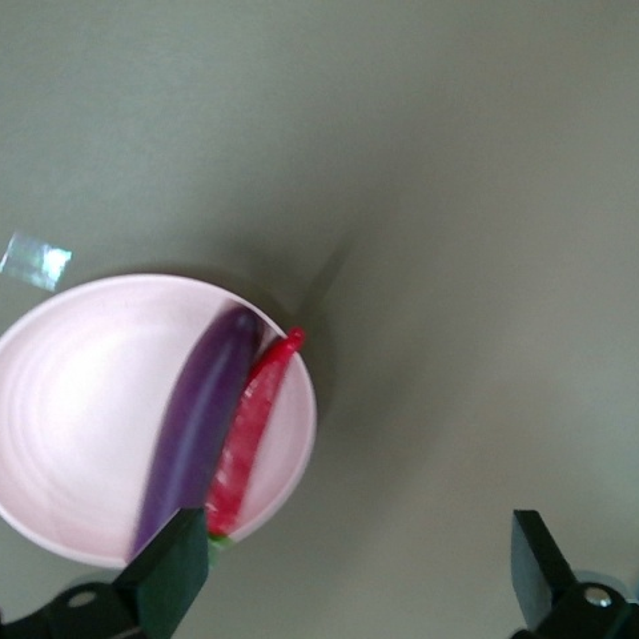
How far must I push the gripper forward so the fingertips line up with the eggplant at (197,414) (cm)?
Around 14.9cm forward.
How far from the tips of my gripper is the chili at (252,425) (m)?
Estimated at 0.201m.
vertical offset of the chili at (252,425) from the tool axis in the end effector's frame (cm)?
The gripper should go 2.1cm down.
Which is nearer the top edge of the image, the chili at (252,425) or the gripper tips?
The chili at (252,425) is nearer the top of the image than the gripper tips.
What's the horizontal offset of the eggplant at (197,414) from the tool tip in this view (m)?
Just about 0.110m to the left.
